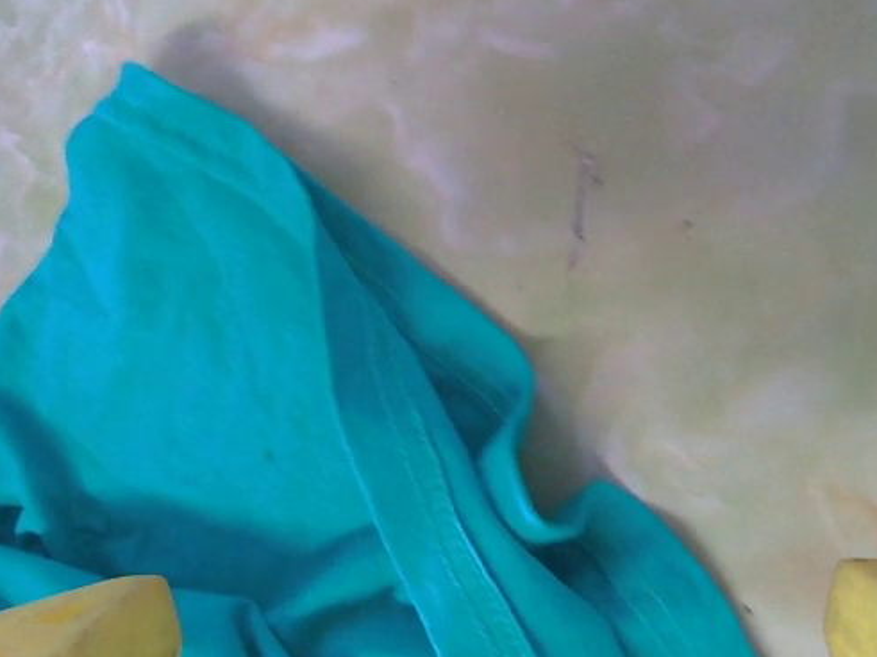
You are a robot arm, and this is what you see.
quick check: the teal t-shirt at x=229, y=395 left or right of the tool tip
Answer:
Compared with the jaws, the teal t-shirt at x=229, y=395 is off to the left.
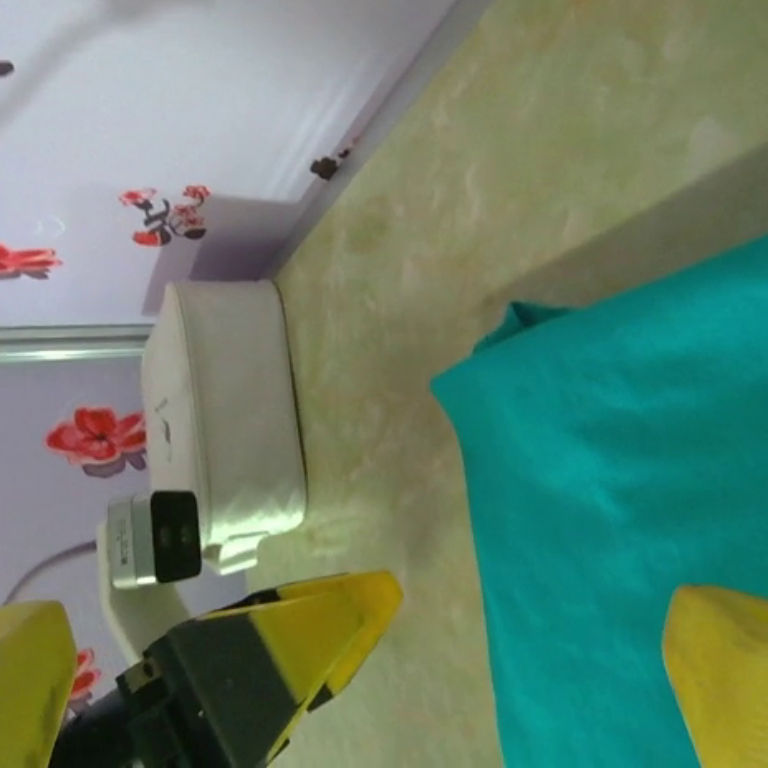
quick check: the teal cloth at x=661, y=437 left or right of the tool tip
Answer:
Compared with the jaws, the teal cloth at x=661, y=437 is off to the right.
